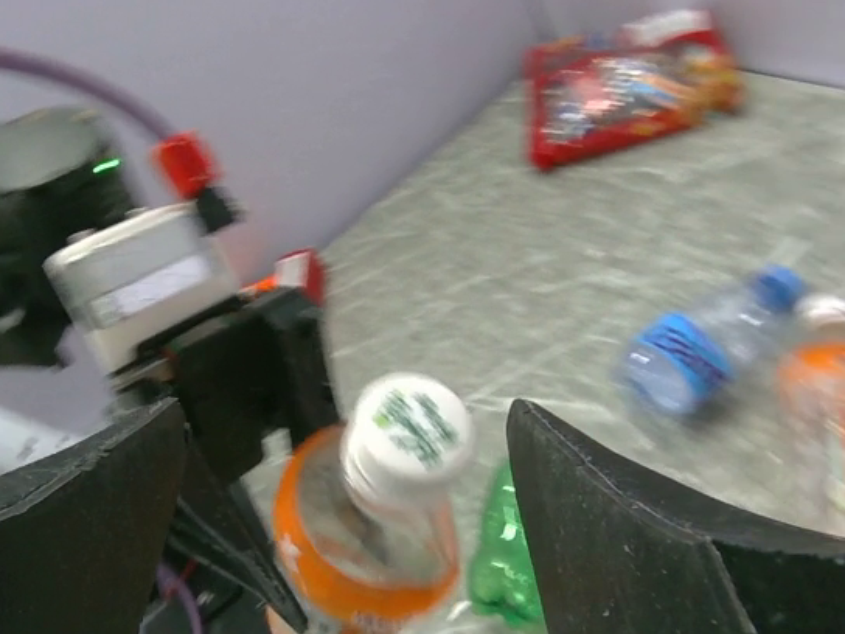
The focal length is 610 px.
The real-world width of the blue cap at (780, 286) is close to 3.5cm.
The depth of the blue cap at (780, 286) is 46.8cm.
